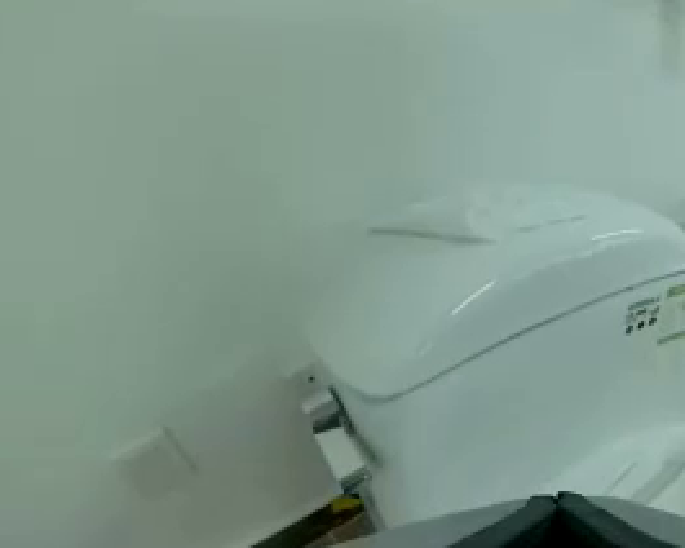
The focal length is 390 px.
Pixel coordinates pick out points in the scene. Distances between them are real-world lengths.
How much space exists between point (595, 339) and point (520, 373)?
84 mm

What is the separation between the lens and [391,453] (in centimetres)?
23.0

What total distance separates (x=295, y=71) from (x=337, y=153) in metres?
0.10

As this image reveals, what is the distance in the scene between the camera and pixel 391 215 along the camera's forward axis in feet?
1.04

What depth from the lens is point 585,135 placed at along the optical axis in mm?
577

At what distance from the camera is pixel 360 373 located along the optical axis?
0.752 feet

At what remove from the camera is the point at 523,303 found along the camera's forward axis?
0.760 ft

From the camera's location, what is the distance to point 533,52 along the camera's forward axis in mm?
483

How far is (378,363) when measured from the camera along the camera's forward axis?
22.5 centimetres

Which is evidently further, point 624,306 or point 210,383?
point 210,383

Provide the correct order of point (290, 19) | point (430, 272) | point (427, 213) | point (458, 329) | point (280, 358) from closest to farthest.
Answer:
point (458, 329) < point (430, 272) < point (427, 213) < point (290, 19) < point (280, 358)

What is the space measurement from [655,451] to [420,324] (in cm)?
34.8

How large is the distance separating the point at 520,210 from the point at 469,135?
29.1 centimetres

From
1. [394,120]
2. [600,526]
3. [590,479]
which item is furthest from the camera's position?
[394,120]

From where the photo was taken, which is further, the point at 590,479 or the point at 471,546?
the point at 590,479

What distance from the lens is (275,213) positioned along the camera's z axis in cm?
47.5

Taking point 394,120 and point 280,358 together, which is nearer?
point 394,120

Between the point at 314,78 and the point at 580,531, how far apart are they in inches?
17.92

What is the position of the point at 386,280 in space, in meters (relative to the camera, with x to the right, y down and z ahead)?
(0.028, 0.004, 0.263)

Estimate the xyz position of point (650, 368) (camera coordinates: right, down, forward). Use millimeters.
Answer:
(302, 98, 304)

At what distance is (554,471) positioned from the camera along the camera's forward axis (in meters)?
0.32

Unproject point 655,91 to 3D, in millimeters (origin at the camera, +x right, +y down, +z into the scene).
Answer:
(588, -406, 587)

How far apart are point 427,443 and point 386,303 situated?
92mm
